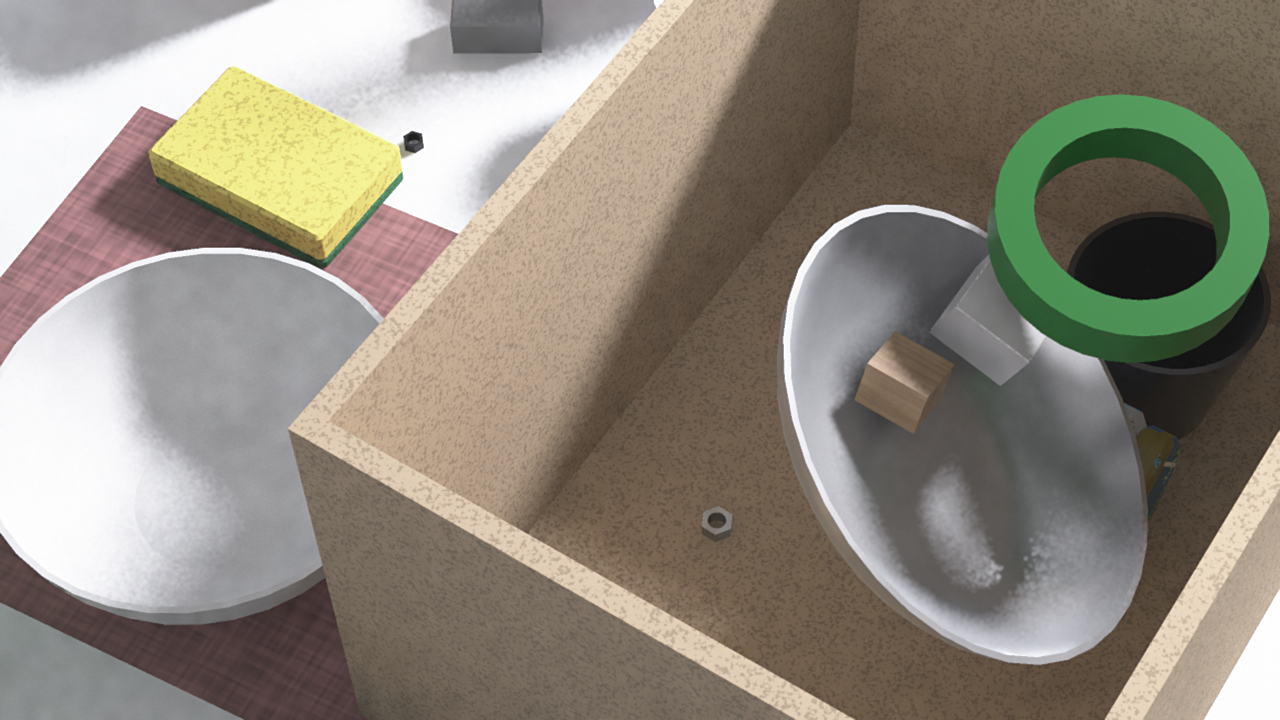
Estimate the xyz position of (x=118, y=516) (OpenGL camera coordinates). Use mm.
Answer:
(-232, -70, -1078)

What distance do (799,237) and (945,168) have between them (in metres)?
0.084

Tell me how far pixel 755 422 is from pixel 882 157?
0.169 m

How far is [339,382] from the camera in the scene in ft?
2.809

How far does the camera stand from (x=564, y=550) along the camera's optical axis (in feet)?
3.498

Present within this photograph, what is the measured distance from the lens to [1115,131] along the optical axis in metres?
0.959

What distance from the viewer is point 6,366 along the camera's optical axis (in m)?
1.053

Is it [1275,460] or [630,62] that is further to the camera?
[630,62]

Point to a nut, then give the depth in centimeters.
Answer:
(411, 137), 120.5 centimeters

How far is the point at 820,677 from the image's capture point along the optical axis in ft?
3.372

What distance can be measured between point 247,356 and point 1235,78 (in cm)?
45.5

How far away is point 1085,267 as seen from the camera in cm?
106.9

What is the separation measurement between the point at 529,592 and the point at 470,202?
0.391 m

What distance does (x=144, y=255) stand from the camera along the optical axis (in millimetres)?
1168

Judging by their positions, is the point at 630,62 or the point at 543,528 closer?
the point at 630,62

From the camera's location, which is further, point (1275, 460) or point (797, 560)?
point (797, 560)

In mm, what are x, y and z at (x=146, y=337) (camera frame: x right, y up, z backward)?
(-224, 10, -1101)

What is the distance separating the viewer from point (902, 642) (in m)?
1.037
